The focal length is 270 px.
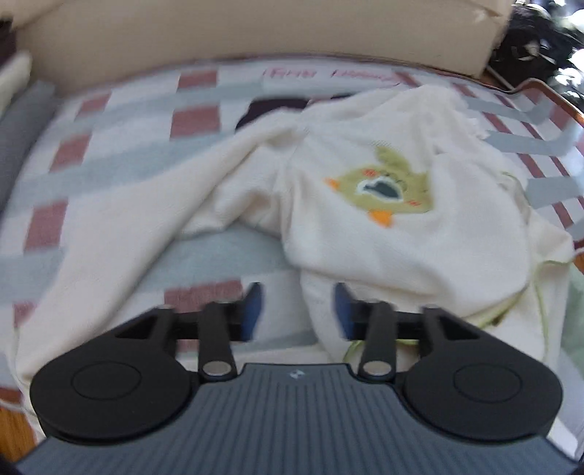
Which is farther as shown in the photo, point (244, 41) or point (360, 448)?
point (244, 41)

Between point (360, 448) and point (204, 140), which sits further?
point (204, 140)

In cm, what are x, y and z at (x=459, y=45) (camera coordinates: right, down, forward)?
(40.4, -46.8, 45.7)

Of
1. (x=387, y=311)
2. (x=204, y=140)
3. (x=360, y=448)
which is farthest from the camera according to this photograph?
(x=204, y=140)

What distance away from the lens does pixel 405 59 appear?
0.49 metres

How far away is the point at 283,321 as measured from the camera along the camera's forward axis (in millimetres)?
210

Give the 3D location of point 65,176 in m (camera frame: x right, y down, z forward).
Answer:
(-0.297, -0.079, 0.259)

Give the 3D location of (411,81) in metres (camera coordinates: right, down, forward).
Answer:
(0.262, -0.347, 0.505)

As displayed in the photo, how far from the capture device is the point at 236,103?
361 mm

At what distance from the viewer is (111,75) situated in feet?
1.25

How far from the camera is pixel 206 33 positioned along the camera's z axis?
380 mm

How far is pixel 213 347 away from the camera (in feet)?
0.24

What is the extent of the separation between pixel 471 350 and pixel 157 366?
0.09m

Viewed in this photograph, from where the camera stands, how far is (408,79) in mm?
512

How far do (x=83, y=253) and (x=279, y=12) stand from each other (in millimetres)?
489

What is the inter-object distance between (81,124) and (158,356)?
443 millimetres

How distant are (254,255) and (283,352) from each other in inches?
3.39

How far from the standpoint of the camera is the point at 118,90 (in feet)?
1.19

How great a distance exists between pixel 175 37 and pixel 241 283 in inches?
18.10

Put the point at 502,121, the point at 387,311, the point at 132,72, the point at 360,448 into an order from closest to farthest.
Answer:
the point at 360,448, the point at 387,311, the point at 132,72, the point at 502,121

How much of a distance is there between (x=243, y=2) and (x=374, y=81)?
0.957 feet

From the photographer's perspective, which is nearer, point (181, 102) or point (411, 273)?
point (411, 273)

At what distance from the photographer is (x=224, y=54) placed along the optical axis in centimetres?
43.0
